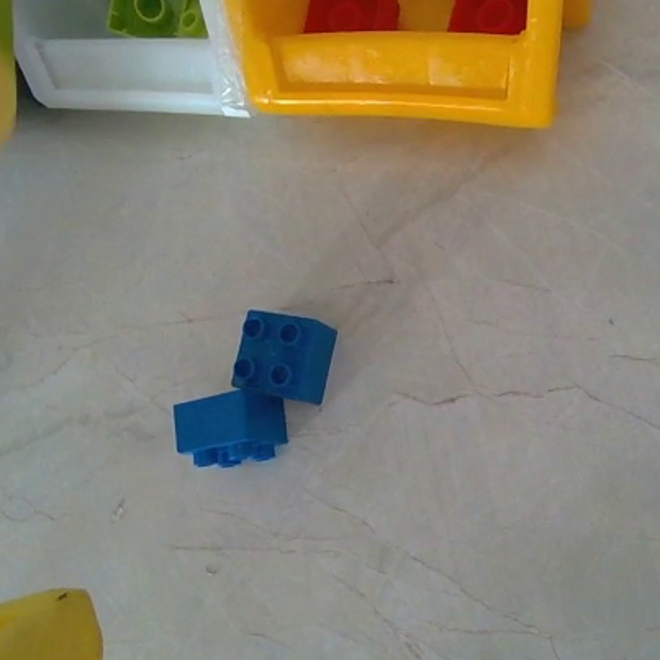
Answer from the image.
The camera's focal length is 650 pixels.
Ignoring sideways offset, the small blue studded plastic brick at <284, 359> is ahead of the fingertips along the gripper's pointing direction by 15.6 cm.
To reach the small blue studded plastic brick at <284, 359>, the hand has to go left.
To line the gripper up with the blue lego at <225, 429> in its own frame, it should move 6.1 cm left and 4.9 cm down.
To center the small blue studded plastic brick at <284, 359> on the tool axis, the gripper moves 4.0 cm left and 3.0 cm down.
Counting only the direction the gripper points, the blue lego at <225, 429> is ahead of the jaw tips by 13.6 cm.
